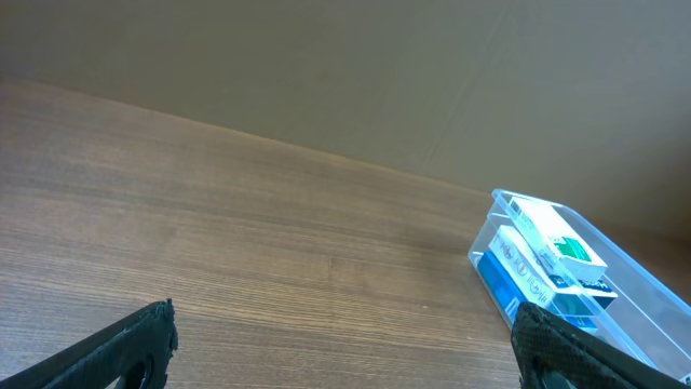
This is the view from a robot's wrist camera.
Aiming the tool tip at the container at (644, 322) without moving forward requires 302 mm to the right and 199 mm down.
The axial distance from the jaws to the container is 190 mm.
